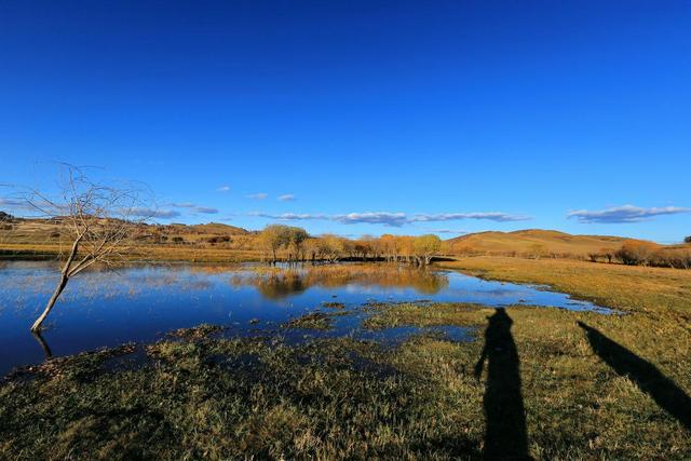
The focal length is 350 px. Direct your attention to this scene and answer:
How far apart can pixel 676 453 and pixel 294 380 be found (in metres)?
10.1

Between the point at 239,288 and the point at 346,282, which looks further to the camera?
the point at 346,282

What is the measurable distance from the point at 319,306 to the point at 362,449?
2236 cm

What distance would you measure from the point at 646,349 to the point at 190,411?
18609 mm

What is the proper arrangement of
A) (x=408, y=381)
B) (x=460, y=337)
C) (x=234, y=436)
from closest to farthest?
1. (x=234, y=436)
2. (x=408, y=381)
3. (x=460, y=337)

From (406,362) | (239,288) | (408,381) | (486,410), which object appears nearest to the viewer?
(486,410)

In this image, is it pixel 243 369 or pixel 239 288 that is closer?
pixel 243 369

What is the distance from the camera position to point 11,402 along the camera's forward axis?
9609 millimetres

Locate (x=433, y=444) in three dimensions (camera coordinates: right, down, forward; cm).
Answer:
(202, 491, 800)

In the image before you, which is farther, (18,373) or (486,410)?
(18,373)

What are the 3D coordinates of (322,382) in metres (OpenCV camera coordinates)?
(-0.79, 5.16, 11.82)

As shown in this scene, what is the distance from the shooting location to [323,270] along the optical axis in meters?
69.9

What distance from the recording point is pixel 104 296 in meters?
29.4

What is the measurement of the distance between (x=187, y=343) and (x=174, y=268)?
48.5 meters

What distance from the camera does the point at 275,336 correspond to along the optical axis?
18984 millimetres

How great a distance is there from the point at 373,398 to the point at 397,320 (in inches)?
535

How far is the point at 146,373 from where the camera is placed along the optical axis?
40.7 feet

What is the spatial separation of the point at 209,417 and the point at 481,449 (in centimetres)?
667

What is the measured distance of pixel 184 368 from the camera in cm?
1301

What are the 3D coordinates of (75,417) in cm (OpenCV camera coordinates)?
(-685, 473, 883)

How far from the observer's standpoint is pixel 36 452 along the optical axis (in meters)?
7.21

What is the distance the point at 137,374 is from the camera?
1221 cm

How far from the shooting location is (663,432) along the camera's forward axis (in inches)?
327
